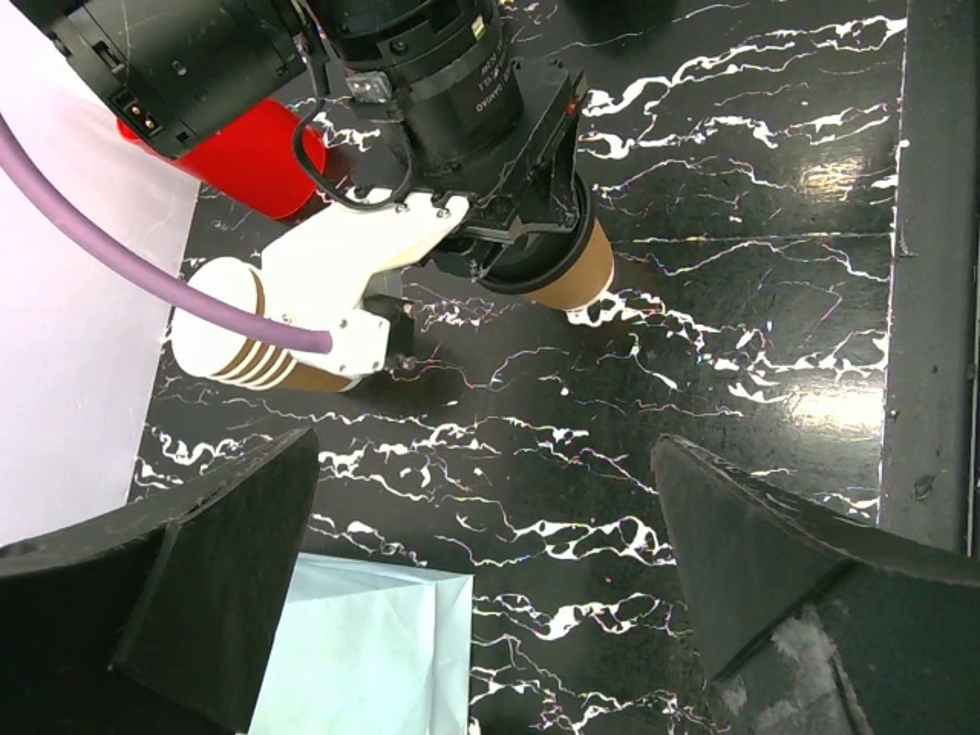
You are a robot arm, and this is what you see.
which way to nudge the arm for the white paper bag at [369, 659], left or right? left
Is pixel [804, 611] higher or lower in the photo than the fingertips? lower
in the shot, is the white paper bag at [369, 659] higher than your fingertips no
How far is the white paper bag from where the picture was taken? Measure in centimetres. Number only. 33.3
